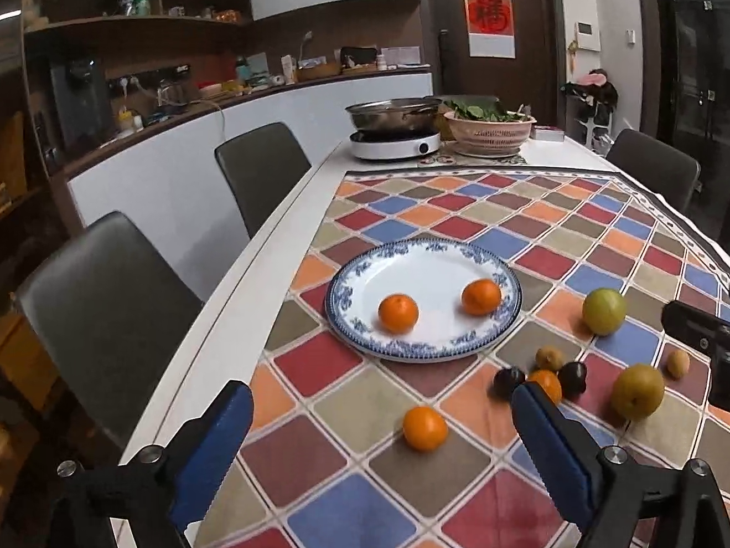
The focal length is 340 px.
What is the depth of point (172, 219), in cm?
93.7
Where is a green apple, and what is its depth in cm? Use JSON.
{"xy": [604, 310], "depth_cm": 28.2}
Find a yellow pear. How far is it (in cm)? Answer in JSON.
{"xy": [638, 392], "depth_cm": 20.2}
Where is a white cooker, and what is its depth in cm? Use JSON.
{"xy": [394, 149], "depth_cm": 79.9}
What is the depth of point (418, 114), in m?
0.74
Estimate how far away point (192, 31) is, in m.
1.25
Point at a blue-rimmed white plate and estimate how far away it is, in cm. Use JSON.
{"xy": [364, 276], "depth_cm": 42.0}
